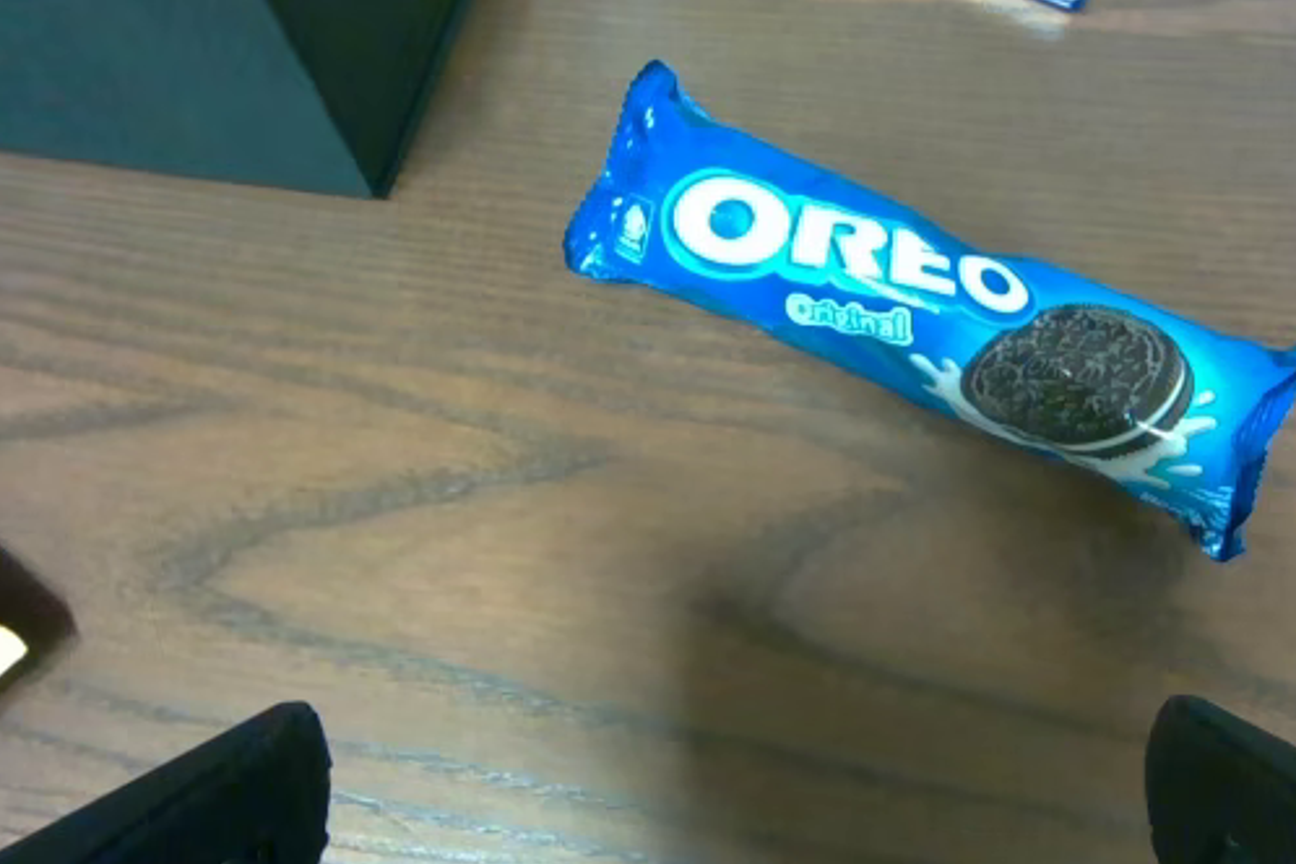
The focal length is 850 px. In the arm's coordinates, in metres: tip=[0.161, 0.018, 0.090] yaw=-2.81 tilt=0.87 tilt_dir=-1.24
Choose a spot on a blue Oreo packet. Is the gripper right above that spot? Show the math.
Blue Oreo packet: pixel (925, 303)
Spot straight below the gripper: (726, 810)
Offset right in the picture ~ 0.045 m
Offset up in the picture ~ 0.105 m
Picture right, in the arm's axes = (cos(yaw), sin(yaw)) = (cos(-2.81), sin(-2.81)) = (-0.946, -0.326)
Picture up, in the arm's axes = (-sin(yaw), cos(yaw)) = (0.326, -0.946)
Move = offset right * picture right + offset up * picture up = 0.045 * (-0.946, -0.326) + 0.105 * (0.326, -0.946) = (-0.008, -0.114) m
Goal = tip + move = (0.161, 0.018) + (-0.008, -0.114) = (0.153, -0.096) m
Distance to move = sqrt((-0.008)**2 + (-0.114)**2) = 0.114 m
Lined up (within 0.02 m)? 0.114 >= 0.02, so no
